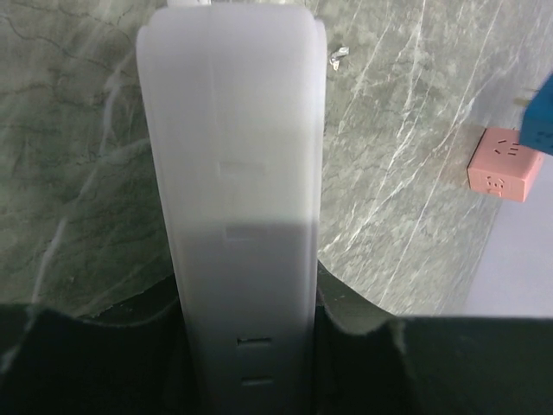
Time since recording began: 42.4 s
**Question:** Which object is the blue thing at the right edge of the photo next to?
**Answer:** The blue thing is next to a pink block with socket-like slots.

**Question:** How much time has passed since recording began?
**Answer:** 42.4 s

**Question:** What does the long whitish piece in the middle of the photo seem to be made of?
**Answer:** It seems to be made of translucent plastic.

**Question:** I want to know how far point (84, 299) is from the spot at (234, 174). Measure in centimetres. Write numbers in words.
**Answer:** nine centimetres

**Question:** More than 20 centimetres between the camera and point (468, 51)? Yes or no?
**Answer:** yes

**Question:** what depth is the spot at (234, 174) at
Measure in centimetres. Write numbers in words.
**Answer:** seven centimetres

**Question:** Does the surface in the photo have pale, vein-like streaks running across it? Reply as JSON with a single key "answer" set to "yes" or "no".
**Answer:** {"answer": "yes"}

**Question:** How far off is point (157, 385) from whoever took this picture? Measure in centimetres. Write numbers in words.
**Answer:** six centimetres

